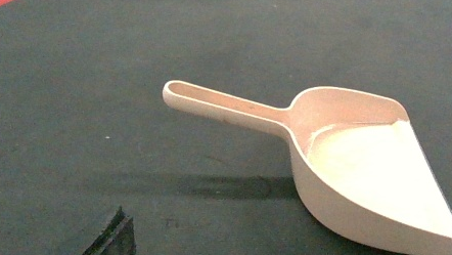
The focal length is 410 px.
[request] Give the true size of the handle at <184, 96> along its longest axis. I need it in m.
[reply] around 0.123m
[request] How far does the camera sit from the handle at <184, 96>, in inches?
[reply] 15.9in.
